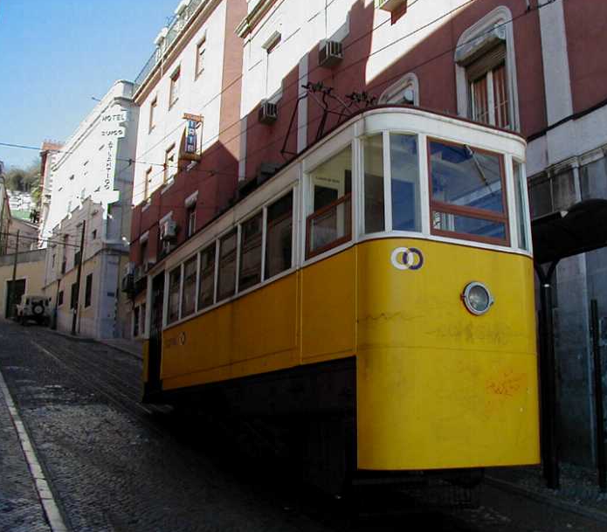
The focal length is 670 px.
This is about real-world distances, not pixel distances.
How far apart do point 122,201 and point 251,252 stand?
27.0 m

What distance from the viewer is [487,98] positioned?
11.0 metres

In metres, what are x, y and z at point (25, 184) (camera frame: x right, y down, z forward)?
(-30.32, -8.87, 73.12)

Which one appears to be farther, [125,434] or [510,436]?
[125,434]

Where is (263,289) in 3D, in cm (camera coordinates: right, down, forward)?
(-41, 24, 684)

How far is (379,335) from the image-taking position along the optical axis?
509cm

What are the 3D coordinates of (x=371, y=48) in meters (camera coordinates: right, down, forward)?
(1.42, -4.55, 14.00)

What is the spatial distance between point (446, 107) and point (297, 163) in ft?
19.2

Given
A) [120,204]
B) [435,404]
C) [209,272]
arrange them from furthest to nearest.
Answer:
[120,204], [209,272], [435,404]

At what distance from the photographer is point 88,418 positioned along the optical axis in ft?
33.9

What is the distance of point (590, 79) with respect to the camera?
8834mm

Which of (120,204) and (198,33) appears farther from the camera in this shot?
(120,204)

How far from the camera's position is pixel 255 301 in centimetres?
700

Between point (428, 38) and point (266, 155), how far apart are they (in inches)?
270

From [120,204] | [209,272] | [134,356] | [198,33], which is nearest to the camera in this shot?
[209,272]

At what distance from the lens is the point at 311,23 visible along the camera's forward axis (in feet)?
54.9

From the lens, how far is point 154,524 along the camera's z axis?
18.4ft

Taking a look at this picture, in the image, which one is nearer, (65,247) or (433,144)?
(433,144)

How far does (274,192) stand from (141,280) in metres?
20.3

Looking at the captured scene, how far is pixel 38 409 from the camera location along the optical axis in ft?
35.7

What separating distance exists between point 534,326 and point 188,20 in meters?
23.2

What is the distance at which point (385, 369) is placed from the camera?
5.01 m

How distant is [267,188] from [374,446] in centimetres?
322
